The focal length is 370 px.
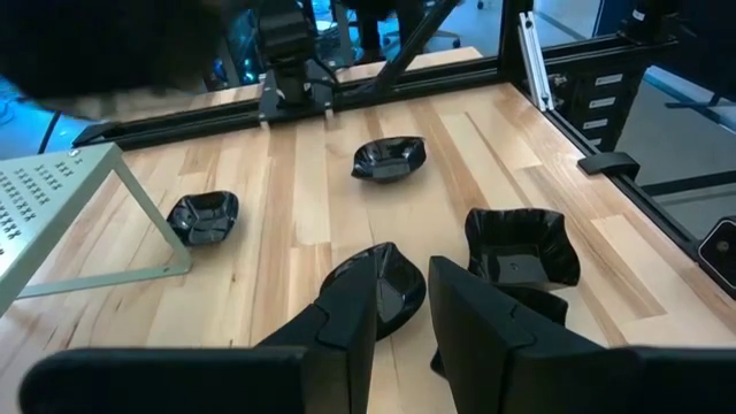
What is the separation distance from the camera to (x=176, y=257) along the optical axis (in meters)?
0.415

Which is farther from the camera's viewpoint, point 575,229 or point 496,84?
point 496,84

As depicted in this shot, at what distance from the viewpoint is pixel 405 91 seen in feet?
2.046

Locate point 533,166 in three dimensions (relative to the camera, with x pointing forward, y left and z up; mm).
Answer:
(454, -199, 54)

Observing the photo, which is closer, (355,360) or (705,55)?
(355,360)

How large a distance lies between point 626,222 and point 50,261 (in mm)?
641

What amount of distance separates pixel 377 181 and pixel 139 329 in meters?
0.289

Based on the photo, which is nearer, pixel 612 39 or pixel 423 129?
pixel 423 129

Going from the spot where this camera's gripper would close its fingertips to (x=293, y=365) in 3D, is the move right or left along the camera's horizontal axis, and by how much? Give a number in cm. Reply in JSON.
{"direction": "left", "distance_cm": 1.7}

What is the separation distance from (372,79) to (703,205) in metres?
1.628

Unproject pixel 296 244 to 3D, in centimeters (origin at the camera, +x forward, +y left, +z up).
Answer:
(40.5, 8.1, -3.7)

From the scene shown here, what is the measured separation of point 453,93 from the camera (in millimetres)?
626

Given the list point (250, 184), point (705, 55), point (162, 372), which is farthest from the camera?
point (705, 55)

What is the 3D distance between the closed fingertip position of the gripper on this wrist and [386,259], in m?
0.235

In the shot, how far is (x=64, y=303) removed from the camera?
1.266 ft

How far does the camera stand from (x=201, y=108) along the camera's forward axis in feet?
2.172

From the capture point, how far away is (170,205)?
1.615ft

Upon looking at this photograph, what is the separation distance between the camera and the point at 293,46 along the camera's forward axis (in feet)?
1.765

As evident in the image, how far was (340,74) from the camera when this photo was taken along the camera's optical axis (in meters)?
0.732

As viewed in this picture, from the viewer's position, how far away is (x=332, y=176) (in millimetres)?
492

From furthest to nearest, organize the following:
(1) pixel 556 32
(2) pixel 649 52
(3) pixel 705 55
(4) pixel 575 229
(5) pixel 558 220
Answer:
(1) pixel 556 32 > (3) pixel 705 55 > (2) pixel 649 52 > (4) pixel 575 229 > (5) pixel 558 220

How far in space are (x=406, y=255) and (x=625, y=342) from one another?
0.627 feet

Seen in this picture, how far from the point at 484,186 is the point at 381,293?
197 millimetres

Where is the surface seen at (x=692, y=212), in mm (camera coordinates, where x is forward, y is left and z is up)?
(1485, -1300, -6)

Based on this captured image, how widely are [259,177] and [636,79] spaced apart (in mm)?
660

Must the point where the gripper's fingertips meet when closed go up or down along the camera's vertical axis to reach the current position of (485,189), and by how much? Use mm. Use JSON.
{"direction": "up", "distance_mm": 44}

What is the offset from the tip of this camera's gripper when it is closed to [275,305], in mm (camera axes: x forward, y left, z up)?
(239, 99, -70)
